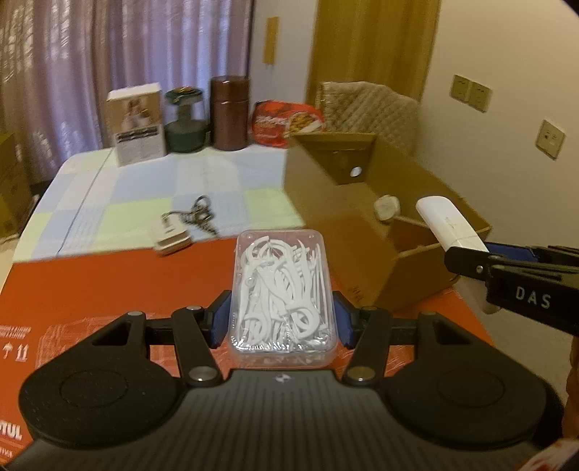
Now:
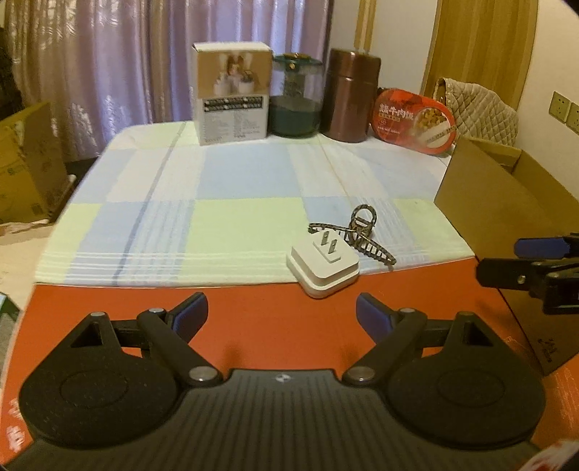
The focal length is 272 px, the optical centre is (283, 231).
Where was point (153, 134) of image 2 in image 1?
[89, 160]
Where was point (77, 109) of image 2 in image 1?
[38, 136]
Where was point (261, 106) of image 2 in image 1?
[157, 133]
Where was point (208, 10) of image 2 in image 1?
[143, 39]
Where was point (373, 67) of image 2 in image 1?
[242, 89]
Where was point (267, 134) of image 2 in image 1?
[166, 153]
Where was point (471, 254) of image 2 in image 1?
[300, 225]
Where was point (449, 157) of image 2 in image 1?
hidden
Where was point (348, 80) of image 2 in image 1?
[224, 103]
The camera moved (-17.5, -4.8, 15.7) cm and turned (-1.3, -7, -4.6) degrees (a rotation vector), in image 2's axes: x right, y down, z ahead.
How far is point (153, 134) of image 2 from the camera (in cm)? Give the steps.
Match in image 1: (89, 160)
Lens distortion: too large to triangulate
Estimated depth ~ 49.7 cm
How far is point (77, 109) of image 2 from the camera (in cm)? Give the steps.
Match in image 1: (38, 136)
Lens distortion: too large to triangulate
Estimated depth ~ 105.3 cm
